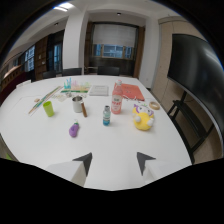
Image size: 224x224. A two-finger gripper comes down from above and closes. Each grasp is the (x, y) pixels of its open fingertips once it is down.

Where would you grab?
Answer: [[100, 113], [113, 111]]

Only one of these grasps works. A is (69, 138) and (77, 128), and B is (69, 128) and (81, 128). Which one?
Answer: B

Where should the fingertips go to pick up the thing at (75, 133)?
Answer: [[68, 129], [81, 129]]

